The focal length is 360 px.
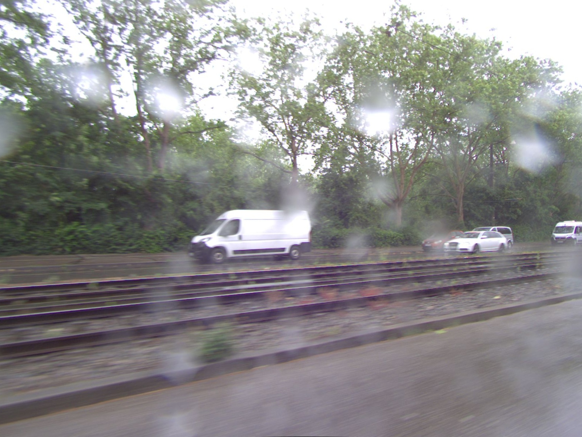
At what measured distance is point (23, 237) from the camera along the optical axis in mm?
17578

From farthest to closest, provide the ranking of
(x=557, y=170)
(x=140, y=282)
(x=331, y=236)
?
(x=557, y=170)
(x=331, y=236)
(x=140, y=282)

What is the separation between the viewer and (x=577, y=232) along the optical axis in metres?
36.2

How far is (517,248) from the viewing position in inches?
792

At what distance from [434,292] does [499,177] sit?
39.3 m

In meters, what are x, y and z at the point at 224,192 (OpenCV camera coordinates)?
(-4.04, -1.52, 22.17)

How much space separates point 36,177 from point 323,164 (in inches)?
881

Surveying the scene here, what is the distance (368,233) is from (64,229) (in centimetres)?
2041

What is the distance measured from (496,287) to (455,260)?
15.9ft

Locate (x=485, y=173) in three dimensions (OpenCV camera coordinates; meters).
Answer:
(22.79, -5.09, 40.86)

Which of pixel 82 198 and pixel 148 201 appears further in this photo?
pixel 148 201

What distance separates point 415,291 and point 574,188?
57.3 m

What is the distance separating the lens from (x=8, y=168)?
18.2 m

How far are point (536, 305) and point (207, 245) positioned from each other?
12.6m

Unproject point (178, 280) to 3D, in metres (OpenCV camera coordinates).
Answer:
(-2.85, 1.51, 9.23)

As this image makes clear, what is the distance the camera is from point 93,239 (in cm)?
1903

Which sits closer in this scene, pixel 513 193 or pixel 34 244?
pixel 34 244

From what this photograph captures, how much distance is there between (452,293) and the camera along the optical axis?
7347 millimetres

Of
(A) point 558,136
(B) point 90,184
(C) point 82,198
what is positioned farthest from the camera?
(A) point 558,136

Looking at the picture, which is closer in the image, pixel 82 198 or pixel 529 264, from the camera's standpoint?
pixel 529 264

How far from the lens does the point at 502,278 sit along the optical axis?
9042mm

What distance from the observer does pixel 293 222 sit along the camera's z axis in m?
18.4

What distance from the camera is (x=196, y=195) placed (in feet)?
77.8
